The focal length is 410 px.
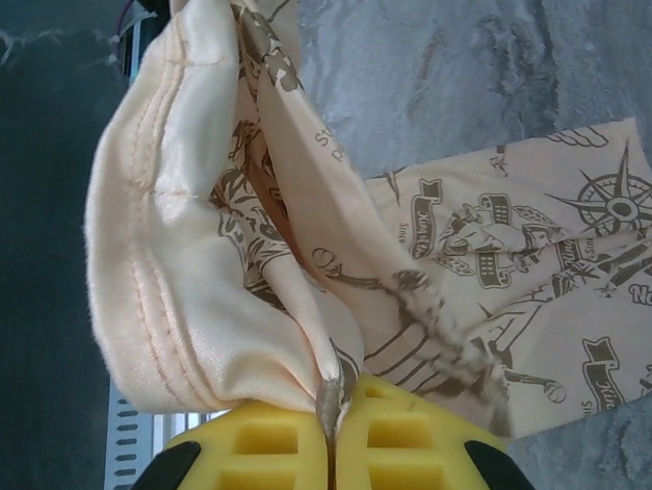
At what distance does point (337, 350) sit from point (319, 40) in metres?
0.45

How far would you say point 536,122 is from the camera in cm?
39.3

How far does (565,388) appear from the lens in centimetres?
31.3

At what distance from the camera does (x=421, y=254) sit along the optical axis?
35.6 centimetres

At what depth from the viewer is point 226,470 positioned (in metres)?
0.06

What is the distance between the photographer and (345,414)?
72 millimetres

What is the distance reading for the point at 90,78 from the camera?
46.5cm

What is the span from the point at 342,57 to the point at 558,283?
31.3cm

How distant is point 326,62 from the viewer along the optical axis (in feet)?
1.44

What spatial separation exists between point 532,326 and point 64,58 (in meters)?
0.58

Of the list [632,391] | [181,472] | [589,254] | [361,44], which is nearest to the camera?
[181,472]

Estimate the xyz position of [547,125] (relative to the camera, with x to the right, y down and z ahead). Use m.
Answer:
(0.216, -0.117, 0.391)

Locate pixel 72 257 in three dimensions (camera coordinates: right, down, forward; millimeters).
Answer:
(-247, 12, 393)

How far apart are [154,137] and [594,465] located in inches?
14.47

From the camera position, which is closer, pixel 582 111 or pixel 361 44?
pixel 582 111

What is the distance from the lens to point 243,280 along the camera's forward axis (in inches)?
3.27

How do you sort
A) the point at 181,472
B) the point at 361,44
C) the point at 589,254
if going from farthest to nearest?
the point at 361,44
the point at 589,254
the point at 181,472

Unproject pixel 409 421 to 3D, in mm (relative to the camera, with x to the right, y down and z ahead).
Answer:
(15, 31, 71)

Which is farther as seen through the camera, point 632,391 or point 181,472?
point 632,391

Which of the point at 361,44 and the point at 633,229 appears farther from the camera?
the point at 361,44

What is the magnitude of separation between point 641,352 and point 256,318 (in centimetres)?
36.3

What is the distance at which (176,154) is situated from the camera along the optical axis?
0.285 ft

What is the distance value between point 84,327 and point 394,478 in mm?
391
